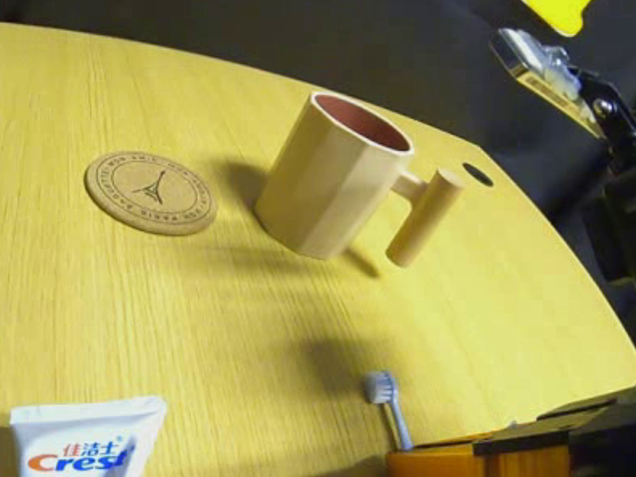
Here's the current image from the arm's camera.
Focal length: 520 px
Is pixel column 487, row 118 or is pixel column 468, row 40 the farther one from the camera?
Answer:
It's pixel column 487, row 118.
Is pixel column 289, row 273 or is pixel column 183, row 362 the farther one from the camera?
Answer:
It's pixel column 289, row 273.
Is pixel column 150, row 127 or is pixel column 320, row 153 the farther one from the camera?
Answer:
It's pixel column 150, row 127.
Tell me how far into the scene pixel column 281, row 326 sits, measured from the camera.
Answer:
Around 287 millimetres.
